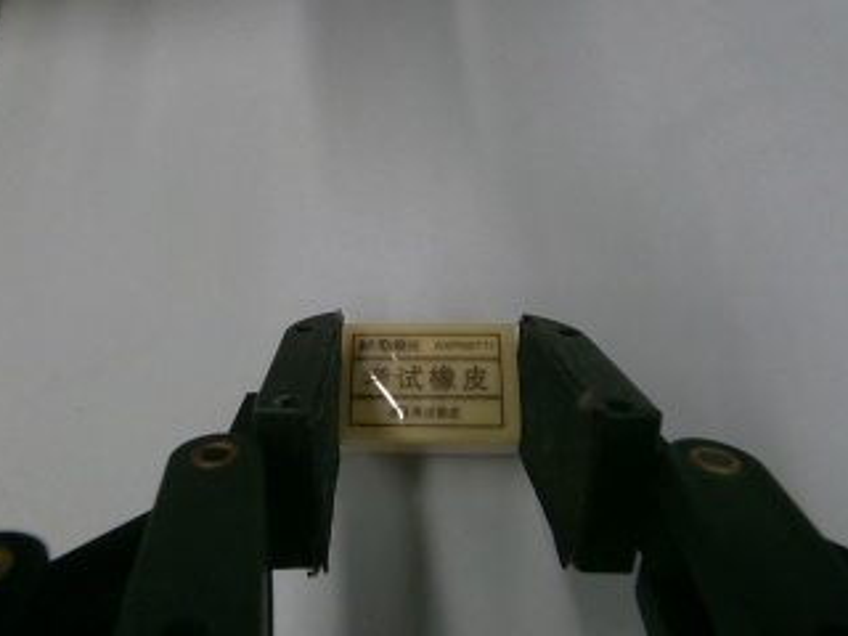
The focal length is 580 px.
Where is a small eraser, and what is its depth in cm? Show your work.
Location: (430, 374)
Edge pixels: (430, 324), (430, 451)
Size in the image = 451 - 324 = 127 px
Physical size ≈ 2.0 cm
Distance from the camera = focal length * physical size / size in the image = 580 * 2.0 / 127 = 9.1 cm
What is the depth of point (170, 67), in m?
0.159
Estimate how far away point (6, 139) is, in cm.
15.5
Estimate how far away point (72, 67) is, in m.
0.163
